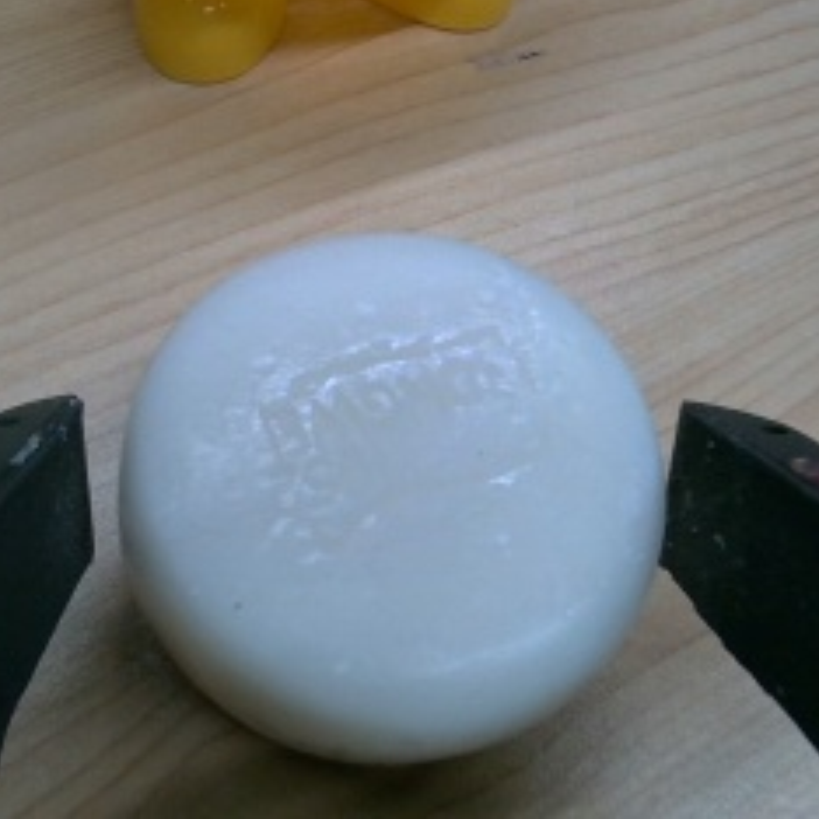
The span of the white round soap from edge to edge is 5.7 centimetres.
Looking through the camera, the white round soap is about 7.7 centimetres away.
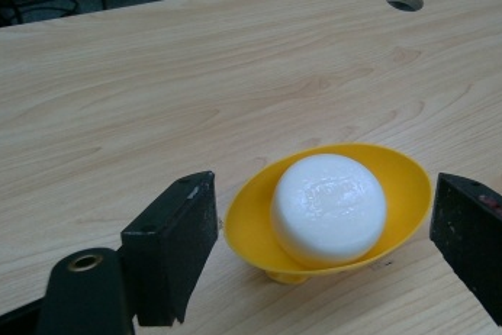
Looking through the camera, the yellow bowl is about 20.3 centimetres away.
